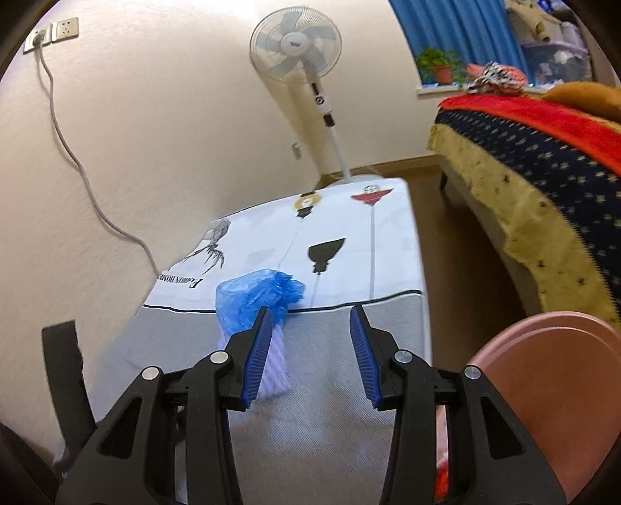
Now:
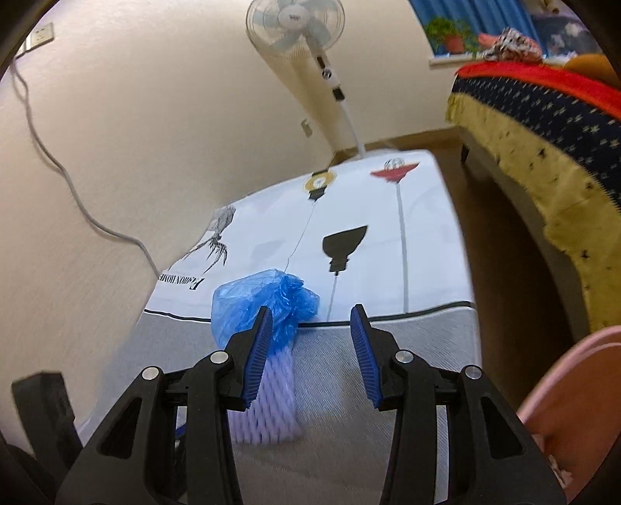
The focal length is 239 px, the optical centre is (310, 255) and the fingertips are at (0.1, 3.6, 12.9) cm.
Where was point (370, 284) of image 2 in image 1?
[344, 280]
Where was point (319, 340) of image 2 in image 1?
[304, 321]
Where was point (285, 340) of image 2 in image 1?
[277, 320]
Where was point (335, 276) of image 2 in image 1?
[317, 275]
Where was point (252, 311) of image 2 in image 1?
[251, 297]
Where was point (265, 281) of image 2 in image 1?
[260, 278]
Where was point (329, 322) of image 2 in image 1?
[312, 308]
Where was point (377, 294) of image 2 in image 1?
[349, 287]
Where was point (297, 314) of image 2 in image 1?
[287, 297]
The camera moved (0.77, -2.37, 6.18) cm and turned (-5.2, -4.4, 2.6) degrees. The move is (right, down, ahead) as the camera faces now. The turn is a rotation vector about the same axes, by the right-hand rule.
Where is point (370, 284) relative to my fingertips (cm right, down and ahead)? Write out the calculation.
Same point in image 1: (344, 280)
Lens distortion: small
Without the rotation = (344, 280) rotated by (5.2, 4.4, -2.6) degrees = (363, 256)
Shift in y = 256 − 284 = -28 px
Pixels from centre = 256 − 255 = 1 px
Depth = (focal length × move down − pixels from centre × move ahead) / shift = (239 × (-2.37) − 1 × 6.18) / (-28) = (-566.43 − 6.18) / (-28) = -572.61 / (-28) = 20.5 cm
Right of the camera ≈ 5.3 cm
Down from the camera ≈ 2.5 cm
Offset = (right, down, depth) − fingertips = (5.3, 2.5, 20.5) − (0.1, 3.6, 12.9) = (5.2, -1.1, 7.6) cm
Between the fingers? no
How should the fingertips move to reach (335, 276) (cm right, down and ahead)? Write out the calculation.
Same point in image 1: (317, 275)
Lens distortion: small
Without the rotation = (317, 275) rotated by (5.2, 4.4, -2.6) degrees = (336, 253)
Shift in y = 253 − 276 = -23 px
Pixels from centre = 253 − 255 = -2 px
Depth = (focal length × move down − pixels from centre × move ahead) / shift = (239 × (-2.37) − (-2) × 6.18) / (-23) = (-566.43 − (-12.36)) / (-23) = -554.07 / (-23) = 24.1 cm
Right of the camera = (x − centre x) × depth / focal length = (335 − 310) × 24.1 / 239 = 2.5 cm
Down from the camera = (y − centre y) × depth / focal length = (276 − 255) × 24.1 / 239 = 2.1 cm
Offset = (right, down, depth) − fingertips = (2.5, 2.1, 24.1) − (0.1, 3.6, 12.9) = (2.4, -1.5, 11.2) cm
Between the fingers? no
